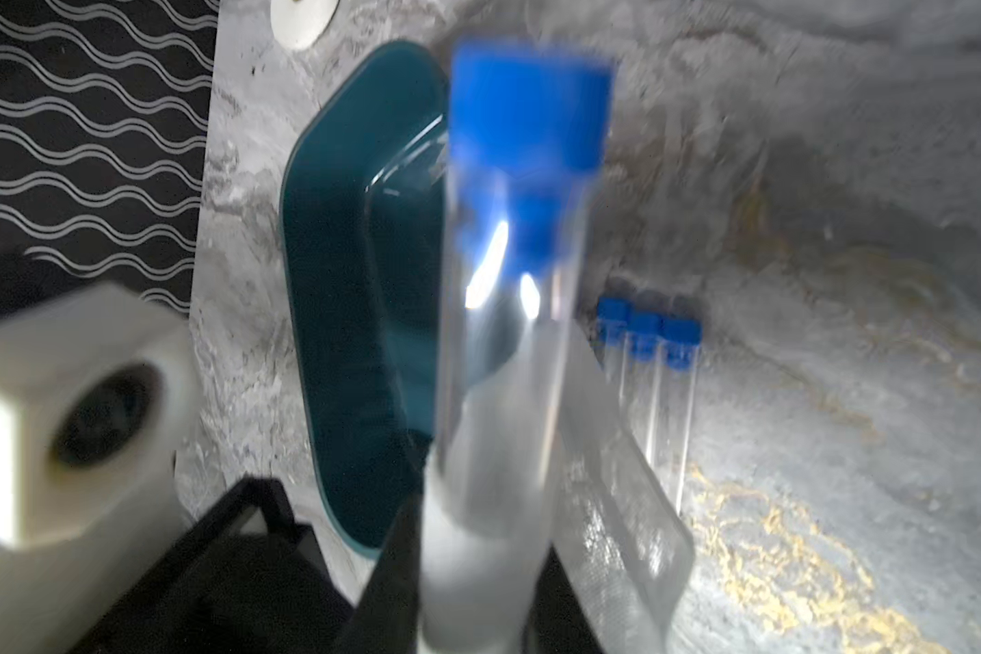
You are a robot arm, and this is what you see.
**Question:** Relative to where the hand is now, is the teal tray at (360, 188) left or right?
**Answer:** Left

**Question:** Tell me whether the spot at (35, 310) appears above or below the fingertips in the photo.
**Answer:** Above

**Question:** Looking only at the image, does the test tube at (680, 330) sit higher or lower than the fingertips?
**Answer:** Higher

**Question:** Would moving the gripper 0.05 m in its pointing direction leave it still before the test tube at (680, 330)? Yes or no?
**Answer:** Yes

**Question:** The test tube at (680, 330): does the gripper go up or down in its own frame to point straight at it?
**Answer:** Down

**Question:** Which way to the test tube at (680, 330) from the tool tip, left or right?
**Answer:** Right

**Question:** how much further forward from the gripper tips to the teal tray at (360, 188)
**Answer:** Approx. 10.8 in

